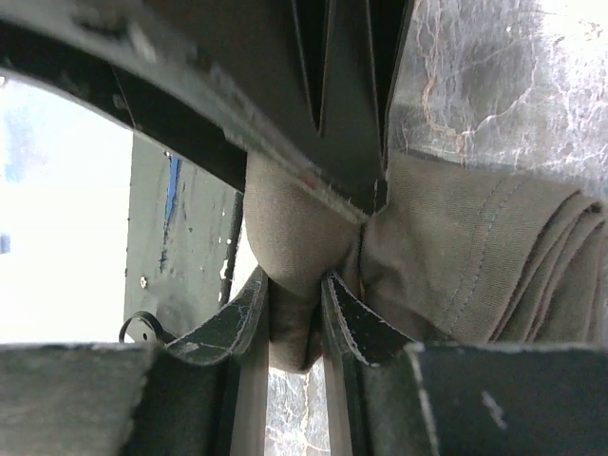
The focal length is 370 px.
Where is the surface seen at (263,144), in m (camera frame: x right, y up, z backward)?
(-0.007, 0.016, -0.070)

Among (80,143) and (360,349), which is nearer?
(360,349)

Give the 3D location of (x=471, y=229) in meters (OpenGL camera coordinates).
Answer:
(0.052, 0.000, -0.115)

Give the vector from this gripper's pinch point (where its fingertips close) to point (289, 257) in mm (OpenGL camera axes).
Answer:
(-2, 11, 27)

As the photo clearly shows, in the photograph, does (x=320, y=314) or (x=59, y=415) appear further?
(x=320, y=314)

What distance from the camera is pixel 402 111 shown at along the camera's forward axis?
139mm

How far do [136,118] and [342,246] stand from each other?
7.7 cm

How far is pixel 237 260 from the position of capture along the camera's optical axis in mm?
211

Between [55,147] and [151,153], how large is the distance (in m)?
0.18

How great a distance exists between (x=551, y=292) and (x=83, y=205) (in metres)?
0.36

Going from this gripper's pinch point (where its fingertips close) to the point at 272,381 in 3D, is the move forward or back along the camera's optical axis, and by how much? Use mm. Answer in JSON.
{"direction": "forward", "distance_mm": 55}

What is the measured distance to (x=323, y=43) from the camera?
71 mm

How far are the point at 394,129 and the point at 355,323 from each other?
0.270ft

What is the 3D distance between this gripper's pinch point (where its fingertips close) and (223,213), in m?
0.08

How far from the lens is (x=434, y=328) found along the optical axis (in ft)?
0.40

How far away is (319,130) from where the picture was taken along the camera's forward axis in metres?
0.08

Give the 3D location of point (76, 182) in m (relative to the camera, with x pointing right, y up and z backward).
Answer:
(-0.208, 0.042, -0.339)

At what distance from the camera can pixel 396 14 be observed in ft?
0.26

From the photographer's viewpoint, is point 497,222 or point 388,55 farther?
point 497,222

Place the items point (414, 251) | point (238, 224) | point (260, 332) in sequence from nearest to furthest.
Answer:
point (260, 332) < point (414, 251) < point (238, 224)

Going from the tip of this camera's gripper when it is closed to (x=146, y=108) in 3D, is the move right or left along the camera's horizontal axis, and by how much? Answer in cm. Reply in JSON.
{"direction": "left", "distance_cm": 4.5}

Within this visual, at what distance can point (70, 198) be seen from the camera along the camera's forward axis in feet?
1.16

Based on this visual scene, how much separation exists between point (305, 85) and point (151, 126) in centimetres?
6.3

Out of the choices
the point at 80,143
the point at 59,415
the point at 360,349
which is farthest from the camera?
the point at 80,143

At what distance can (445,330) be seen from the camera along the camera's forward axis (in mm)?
118

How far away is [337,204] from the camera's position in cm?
9.3
